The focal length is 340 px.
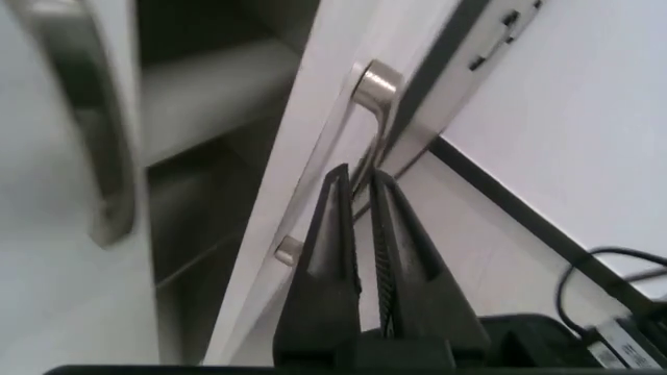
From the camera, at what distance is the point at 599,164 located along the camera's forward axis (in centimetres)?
94.5

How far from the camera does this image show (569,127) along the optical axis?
3.157 feet

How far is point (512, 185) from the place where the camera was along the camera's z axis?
3.397ft

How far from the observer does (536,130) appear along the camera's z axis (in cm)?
101.5

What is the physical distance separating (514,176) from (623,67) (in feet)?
1.218

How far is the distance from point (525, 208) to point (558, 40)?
474mm

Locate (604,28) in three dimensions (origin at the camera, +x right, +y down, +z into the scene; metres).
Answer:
(0.664, -0.395, 0.813)

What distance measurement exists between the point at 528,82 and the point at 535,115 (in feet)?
0.321

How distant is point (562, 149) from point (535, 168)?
3.48 inches

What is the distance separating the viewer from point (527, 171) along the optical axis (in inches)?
40.49

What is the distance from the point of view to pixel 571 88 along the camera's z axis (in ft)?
2.984

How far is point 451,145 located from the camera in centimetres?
114.9

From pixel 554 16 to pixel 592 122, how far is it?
312 mm

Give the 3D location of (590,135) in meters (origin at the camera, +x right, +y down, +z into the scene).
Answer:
(0.728, -0.155, 0.942)

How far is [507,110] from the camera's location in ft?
3.400

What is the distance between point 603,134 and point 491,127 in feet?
0.943

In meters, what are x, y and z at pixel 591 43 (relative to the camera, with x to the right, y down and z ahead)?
(0.657, -0.375, 0.847)

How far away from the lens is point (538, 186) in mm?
1004
